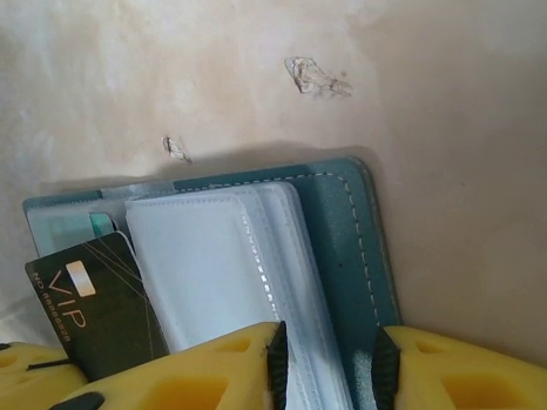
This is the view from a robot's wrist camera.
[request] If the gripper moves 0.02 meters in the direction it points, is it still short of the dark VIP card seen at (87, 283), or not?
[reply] yes
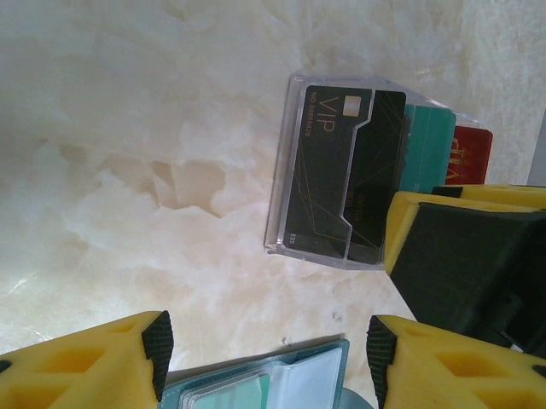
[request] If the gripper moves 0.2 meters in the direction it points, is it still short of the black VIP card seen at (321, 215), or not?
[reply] no
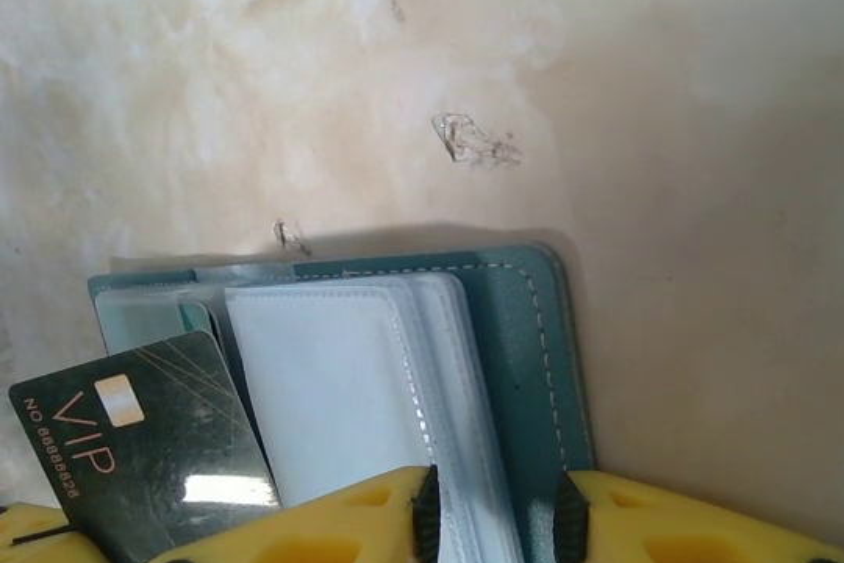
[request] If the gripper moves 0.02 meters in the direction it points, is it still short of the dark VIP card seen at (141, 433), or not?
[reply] yes
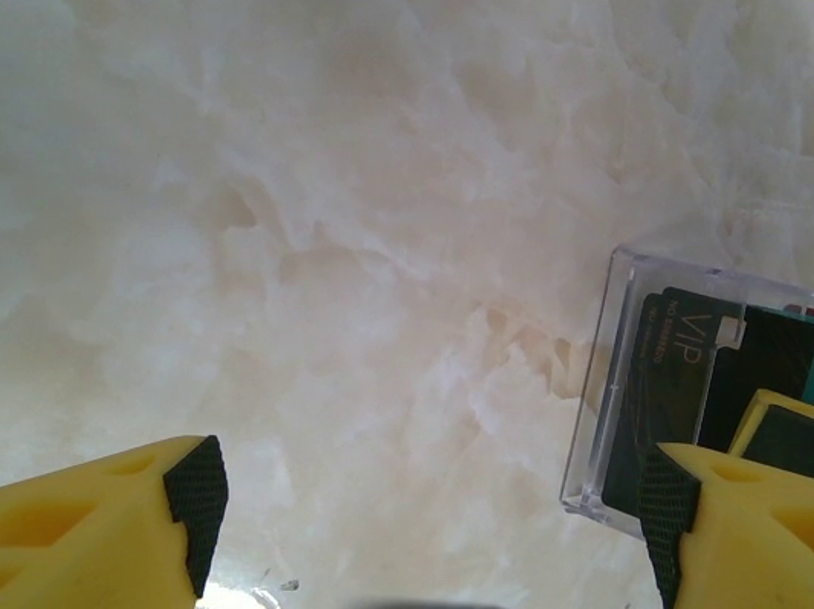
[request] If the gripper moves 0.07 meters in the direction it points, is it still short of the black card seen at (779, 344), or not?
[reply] yes
